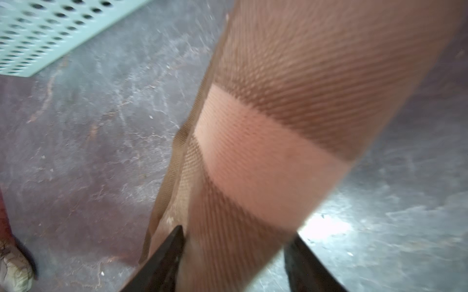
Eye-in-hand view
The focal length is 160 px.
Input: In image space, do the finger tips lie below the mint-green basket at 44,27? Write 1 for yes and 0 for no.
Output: 1
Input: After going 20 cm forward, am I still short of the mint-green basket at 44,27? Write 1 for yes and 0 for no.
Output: 0
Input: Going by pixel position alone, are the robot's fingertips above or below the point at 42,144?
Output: below
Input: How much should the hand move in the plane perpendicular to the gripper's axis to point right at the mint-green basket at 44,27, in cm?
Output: 19.3 left, 11.3 up
